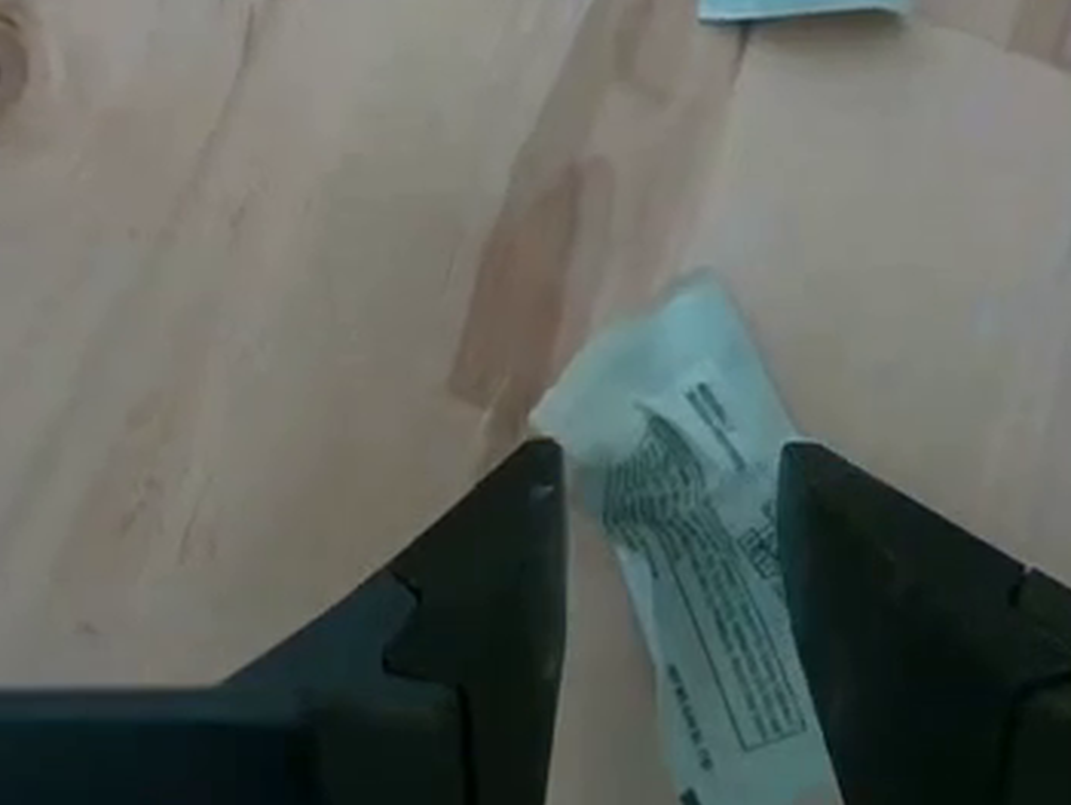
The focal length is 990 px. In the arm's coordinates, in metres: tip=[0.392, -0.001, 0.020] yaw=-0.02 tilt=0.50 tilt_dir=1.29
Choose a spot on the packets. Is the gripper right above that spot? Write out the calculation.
Packets: pixel (708, 555)
Going straight down, the gripper lands at: (665, 482)
Offset right in the image ≈ 0.005 m
Offset up in the image ≈ -0.008 m
Image right, in the arm's axes = (cos(yaw), sin(yaw)) = (cos(-0.02), sin(-0.02)) = (1.000, -0.020)
Image up, in the arm's axes = (-sin(yaw), cos(yaw)) = (0.020, 1.000)
Move = offset right * image right + offset up * image up = 0.005 * (1.000, -0.020) + (-0.008) * (0.020, 1.000) = (0.005, -0.008) m
Target = tip + move = (0.392, -0.001) + (0.005, -0.008) = (0.397, -0.009) m
Distance to move = sqrt(0.005^2 + (-0.008)^2) = 0.009 m
Lined up (within 0.02 m)? 0.009 < 0.02, so yes
